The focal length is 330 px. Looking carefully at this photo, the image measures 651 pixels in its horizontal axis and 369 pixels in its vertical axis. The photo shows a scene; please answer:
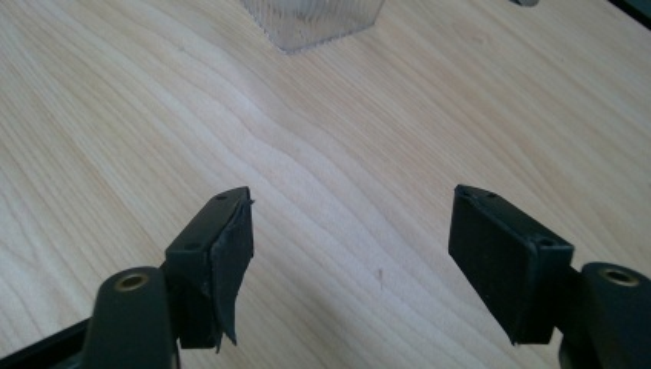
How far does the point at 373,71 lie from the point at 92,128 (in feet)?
0.534

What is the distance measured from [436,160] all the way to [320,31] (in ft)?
0.365

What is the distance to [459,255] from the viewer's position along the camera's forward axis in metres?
0.095

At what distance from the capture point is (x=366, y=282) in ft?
0.528

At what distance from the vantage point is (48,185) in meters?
0.146

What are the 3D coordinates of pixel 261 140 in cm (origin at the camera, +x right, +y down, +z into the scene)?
(-3.4, -2.3, 17.9)

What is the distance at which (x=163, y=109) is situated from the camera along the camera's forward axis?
174 millimetres

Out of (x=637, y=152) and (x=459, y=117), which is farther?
(x=637, y=152)

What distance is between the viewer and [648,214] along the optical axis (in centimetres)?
22.0

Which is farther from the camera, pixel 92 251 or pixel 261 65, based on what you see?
pixel 261 65

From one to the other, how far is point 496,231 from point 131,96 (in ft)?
0.589

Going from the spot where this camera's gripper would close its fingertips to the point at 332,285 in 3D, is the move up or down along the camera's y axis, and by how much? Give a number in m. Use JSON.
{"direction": "down", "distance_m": 0.041}

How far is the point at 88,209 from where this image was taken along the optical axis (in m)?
0.146

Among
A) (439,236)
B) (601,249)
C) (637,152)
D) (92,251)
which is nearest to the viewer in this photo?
(92,251)

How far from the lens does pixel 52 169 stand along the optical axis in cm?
14.9

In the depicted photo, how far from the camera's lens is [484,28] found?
26.6cm

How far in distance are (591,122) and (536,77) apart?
0.052 m

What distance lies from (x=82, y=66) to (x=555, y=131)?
11.69 inches

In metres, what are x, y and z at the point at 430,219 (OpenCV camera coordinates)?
(0.058, 0.019, 0.183)

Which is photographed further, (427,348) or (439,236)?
(439,236)

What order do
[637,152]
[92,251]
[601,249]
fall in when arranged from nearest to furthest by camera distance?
[92,251] < [601,249] < [637,152]

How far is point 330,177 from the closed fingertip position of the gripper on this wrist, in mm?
68

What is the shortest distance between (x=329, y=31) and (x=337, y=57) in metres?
0.020

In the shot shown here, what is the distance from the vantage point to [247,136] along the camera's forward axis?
17.8 centimetres

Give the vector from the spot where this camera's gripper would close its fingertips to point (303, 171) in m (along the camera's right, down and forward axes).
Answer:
(-0.020, -0.013, 0.064)

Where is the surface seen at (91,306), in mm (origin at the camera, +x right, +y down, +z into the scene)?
(-93, 49, 132)

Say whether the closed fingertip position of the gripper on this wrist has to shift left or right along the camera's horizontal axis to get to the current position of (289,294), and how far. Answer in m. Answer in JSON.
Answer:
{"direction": "left", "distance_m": 0.025}
